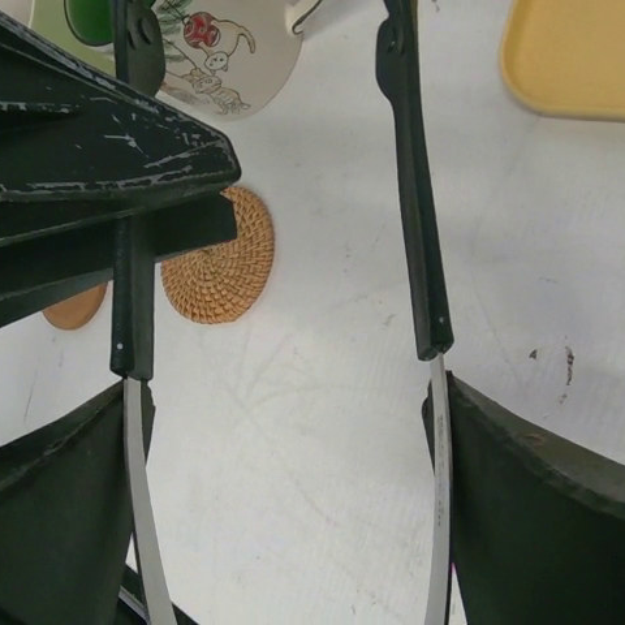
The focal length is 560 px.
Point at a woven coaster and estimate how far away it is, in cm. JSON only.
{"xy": [215, 279], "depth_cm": 38.1}
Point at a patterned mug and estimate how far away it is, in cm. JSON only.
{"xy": [231, 38], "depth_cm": 32.4}
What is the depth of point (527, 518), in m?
0.086
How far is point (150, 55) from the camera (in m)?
0.148
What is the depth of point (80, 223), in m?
0.123
